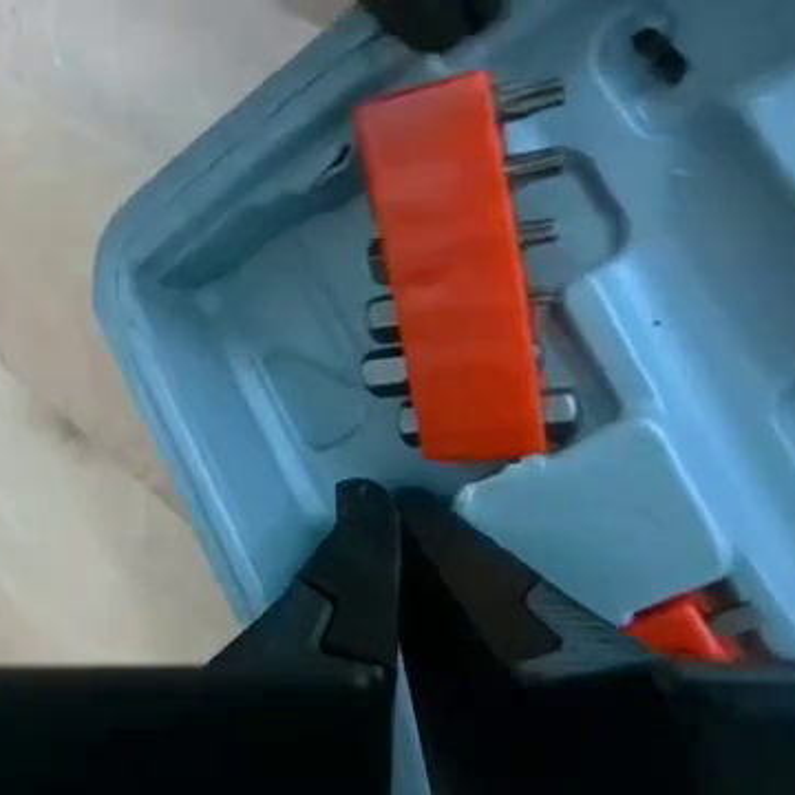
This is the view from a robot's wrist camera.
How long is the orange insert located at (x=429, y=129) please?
around 0.048 meters
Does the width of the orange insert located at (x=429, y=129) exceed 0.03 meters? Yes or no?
no
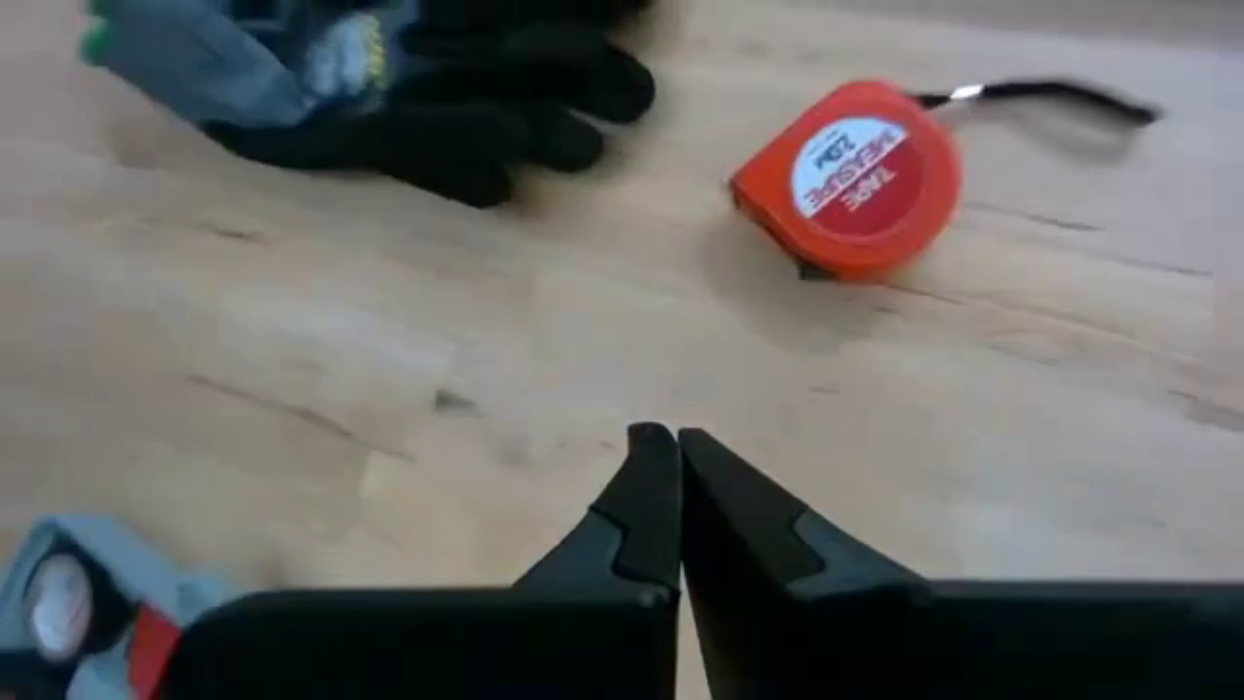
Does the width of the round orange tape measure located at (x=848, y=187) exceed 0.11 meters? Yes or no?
no
